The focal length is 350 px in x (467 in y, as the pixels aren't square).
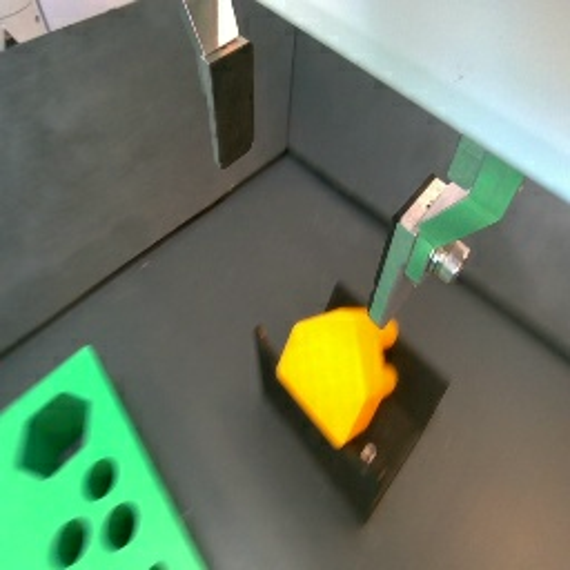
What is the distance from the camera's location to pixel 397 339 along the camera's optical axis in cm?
30.6

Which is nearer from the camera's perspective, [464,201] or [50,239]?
[464,201]

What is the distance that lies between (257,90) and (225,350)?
0.978ft

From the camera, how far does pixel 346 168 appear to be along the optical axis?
0.463m

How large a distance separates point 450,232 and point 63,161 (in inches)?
16.50

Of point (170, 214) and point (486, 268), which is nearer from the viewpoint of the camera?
point (486, 268)

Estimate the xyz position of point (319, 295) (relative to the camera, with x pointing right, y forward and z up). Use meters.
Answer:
(0.045, 0.384, -0.006)

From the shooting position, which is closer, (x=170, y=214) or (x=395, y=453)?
(x=395, y=453)

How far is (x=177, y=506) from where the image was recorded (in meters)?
0.279

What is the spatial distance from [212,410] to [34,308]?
220 millimetres

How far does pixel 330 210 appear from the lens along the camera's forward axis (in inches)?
18.00

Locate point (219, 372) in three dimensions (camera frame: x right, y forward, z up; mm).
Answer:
(-57, 340, -63)

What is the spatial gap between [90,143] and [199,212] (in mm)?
137

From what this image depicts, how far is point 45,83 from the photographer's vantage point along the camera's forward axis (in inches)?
14.95

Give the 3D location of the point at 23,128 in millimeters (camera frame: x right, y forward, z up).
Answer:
(-273, 370, 128)

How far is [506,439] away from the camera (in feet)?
0.958

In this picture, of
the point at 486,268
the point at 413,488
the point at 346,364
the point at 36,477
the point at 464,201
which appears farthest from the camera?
the point at 486,268

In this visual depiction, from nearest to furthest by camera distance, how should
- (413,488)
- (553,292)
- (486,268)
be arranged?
(413,488)
(553,292)
(486,268)

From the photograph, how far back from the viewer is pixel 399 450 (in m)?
0.286

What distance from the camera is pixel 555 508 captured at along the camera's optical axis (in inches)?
10.38

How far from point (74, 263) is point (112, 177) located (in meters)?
0.087

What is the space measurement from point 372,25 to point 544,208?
361mm

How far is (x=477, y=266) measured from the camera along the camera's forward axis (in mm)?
368
